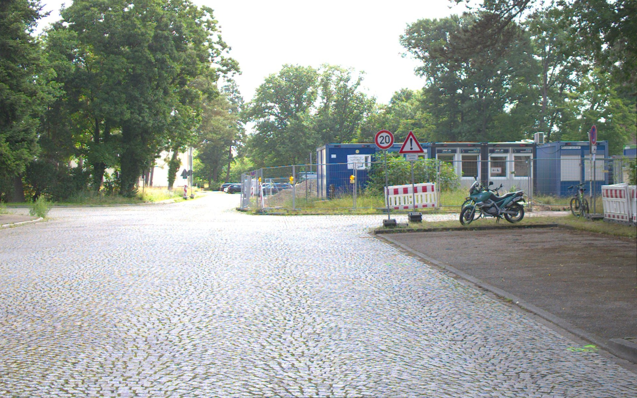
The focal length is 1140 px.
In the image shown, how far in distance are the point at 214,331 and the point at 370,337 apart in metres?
1.59

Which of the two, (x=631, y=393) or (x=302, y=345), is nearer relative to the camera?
(x=631, y=393)

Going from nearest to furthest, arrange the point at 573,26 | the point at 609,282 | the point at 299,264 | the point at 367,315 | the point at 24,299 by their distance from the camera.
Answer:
the point at 367,315, the point at 24,299, the point at 609,282, the point at 299,264, the point at 573,26

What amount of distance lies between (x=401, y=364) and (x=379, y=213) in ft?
116

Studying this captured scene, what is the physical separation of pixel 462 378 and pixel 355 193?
43.0 meters

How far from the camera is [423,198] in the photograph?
147 feet

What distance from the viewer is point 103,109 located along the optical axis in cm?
7938

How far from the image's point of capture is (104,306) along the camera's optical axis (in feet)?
43.8

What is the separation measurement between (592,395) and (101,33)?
242 feet

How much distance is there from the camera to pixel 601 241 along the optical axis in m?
26.5

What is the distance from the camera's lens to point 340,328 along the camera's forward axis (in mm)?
12067

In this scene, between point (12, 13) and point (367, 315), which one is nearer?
point (367, 315)

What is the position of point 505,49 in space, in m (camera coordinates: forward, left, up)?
(40.95, -6.79, 5.19)

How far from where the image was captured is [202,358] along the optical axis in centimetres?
967

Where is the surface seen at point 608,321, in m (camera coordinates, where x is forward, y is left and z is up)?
(12.86, -3.31, -1.42)

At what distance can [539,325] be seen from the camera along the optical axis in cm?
1277

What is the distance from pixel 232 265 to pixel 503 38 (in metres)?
20.4

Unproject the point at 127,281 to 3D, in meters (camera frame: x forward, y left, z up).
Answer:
(16.81, 2.79, -1.27)

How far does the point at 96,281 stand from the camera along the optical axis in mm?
16655

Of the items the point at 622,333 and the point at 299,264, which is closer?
the point at 622,333

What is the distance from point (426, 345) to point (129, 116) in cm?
6958

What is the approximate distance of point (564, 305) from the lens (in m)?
14.5

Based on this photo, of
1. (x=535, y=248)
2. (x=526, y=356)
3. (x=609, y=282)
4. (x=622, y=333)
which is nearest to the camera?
(x=526, y=356)
